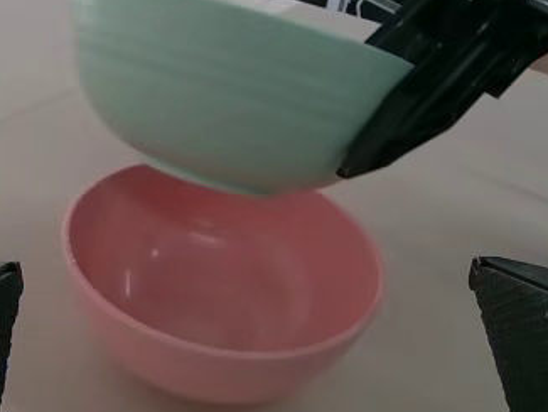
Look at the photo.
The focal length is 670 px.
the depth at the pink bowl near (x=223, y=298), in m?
About 0.320 m
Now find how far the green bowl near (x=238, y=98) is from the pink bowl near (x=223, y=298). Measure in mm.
About 141 mm
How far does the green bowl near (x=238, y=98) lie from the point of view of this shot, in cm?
About 19.9 cm
